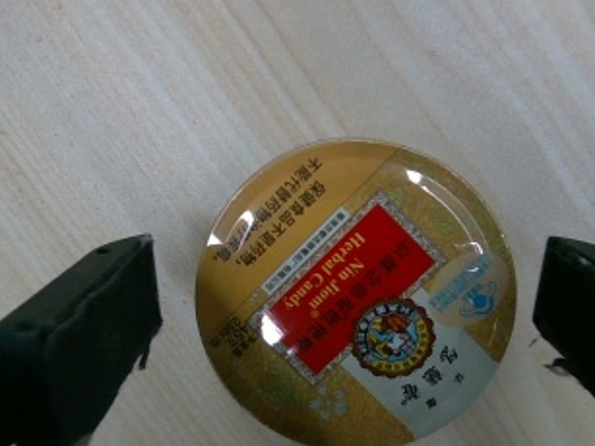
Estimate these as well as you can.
Q1. how far away is the round candy tin @ 355,293 from the camera in this shot
[cm]
A1. 8.9 cm

Q2. closer one? point 82,379 / point 344,165
A2. point 82,379

Q3. How far does point 351,289 sit from the round candy tin @ 355,293 (cm)?
A3. 0.1 cm

Q4. How far does the camera sit from point 367,177 (cm)?
A4. 8.8 cm

Q5. Tell me how far into the scene point 351,289 sits, measured from the camera. [cm]
A5. 8.9 cm

Q6. How much is the distance from point 154,235 to point 82,379 (cm)?
A6. 5.4 cm

